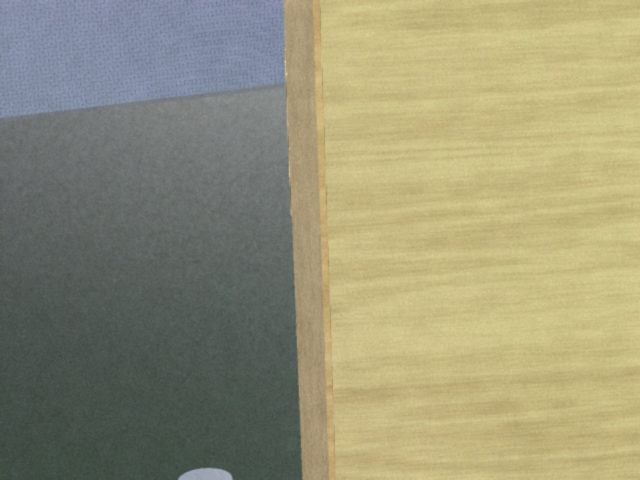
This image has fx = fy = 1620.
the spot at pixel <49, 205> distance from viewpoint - 156.2 cm
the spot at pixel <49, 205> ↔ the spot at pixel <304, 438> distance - 48.1 cm
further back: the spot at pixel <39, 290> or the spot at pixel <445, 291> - the spot at pixel <39, 290>
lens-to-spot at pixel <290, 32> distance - 108.8 cm
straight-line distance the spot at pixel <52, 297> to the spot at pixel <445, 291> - 70.2 cm
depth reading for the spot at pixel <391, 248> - 96.1 cm
